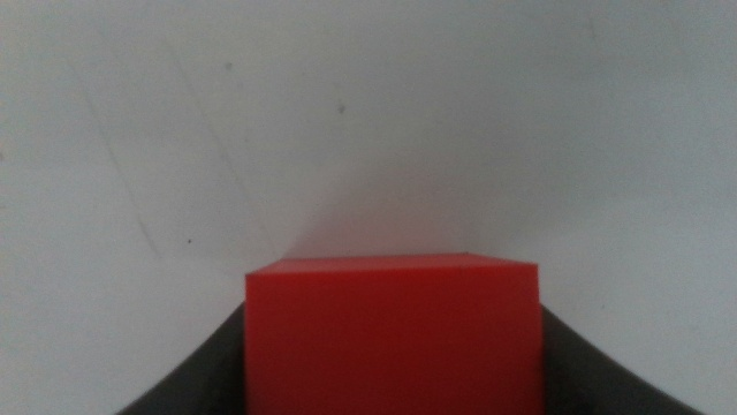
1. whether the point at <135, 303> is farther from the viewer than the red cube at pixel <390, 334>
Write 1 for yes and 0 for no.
1
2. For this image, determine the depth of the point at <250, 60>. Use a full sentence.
The picture puts the point at <250, 60> at a depth of 131 millimetres.
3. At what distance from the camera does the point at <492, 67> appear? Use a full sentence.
The camera's distance to the point at <492, 67> comes out to 139 millimetres.
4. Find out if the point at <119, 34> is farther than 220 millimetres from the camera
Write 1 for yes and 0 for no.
0
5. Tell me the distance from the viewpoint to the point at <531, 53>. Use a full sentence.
In camera coordinates, the point at <531, 53> has a depth of 140 millimetres.
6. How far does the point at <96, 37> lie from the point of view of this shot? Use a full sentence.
In camera coordinates, the point at <96, 37> has a depth of 126 millimetres.
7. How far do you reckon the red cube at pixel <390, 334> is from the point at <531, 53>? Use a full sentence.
Measured point to point, the red cube at pixel <390, 334> and the point at <531, 53> are 90 millimetres apart.
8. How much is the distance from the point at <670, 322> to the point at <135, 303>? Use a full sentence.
The distance separating the point at <670, 322> and the point at <135, 303> is roughly 147 millimetres.
